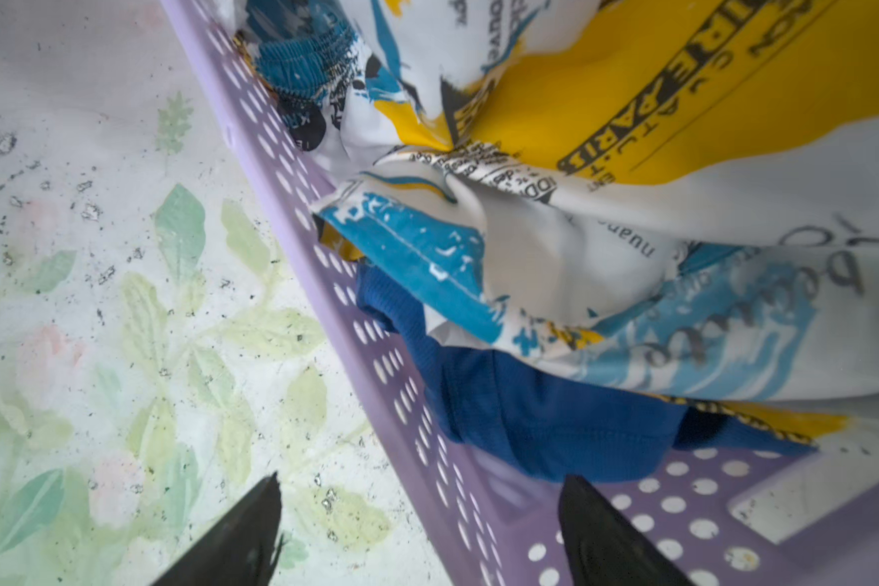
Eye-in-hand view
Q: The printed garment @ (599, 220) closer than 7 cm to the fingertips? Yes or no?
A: No
